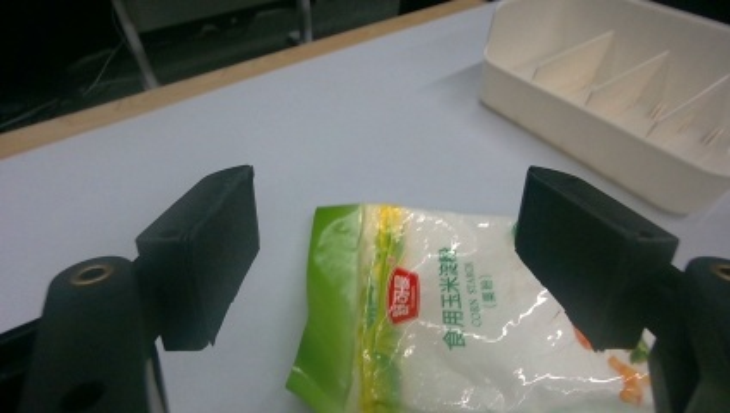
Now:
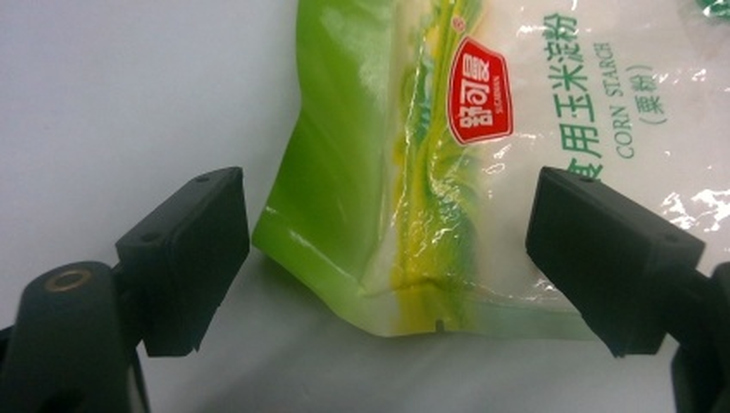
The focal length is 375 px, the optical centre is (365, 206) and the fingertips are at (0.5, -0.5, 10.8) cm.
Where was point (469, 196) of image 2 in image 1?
[397, 354]
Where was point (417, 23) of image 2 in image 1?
[368, 263]
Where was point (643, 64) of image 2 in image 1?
[487, 274]
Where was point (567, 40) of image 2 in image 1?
[451, 262]
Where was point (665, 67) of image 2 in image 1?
[498, 275]
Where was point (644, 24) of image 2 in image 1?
[490, 250]
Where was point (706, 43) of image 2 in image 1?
[517, 261]
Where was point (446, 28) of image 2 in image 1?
[384, 263]
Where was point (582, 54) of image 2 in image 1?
[458, 270]
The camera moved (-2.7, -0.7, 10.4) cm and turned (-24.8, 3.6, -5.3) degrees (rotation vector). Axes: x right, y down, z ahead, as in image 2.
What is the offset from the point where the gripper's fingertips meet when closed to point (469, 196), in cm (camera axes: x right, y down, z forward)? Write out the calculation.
Match in image 1: (397, 354)
Lens distortion: small
Corrected for the turn = (397, 354) rotated by (24.8, -3.6, 5.3) degrees = (366, 186)
Disparity in x = 366 − 469 = -103 px
Pixels from centre = 366 − 365 = 1 px
Depth = (focal length × move right − pixels from centre × move ahead) / disparity = (375 × (-2.7) − 1 × 10.4) / (-103) = (-1012.5 − 10.4) / (-103) = -1022.9 / (-103) = 9.9 cm
Right of the camera = (x − centre x) × depth / focal length = (469 − 365) × 9.9 / 375 = 2.7 cm
Down from the camera = (y − centre y) × depth / focal length = (196 − 206) × 9.9 / 375 = -0.3 cm
Offset = (right, down, depth) − fingertips = (2.7, -0.3, 9.9) − (0.5, -0.5, 10.8) = (2.2, 0.2, -0.9) cm
Between the fingers? maybe
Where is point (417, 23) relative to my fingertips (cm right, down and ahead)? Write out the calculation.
Match in image 1: (368, 263)
Lens distortion: small
Corrected for the turn = (368, 263) rotated by (24.8, -3.6, 5.3) degrees = (346, 96)
Disparity in y = 96 − 23 = 73 px
Pixels from centre = 96 − 206 = -110 px
Depth = (focal length × move down − pixels from centre × move ahead) / disparity = (375 × (-0.7) − (-110) × 10.4) / 73 = (-262.5 − (-1144)) / 73 = 881.5 / 73 = 12.1 cm
Right of the camera = (x − centre x) × depth / focal length = (417 − 365) × 12.1 / 375 = 1.7 cm
Down from the camera = (y − centre y) × depth / focal length = (23 − 206) × 12.1 / 375 = -5.9 cm
Offset = (right, down, depth) − fingertips = (1.7, -5.9, 12.1) − (0.5, -0.5, 10.8) = (1.2, -5.4, 1.3) cm
Between the fingers? no
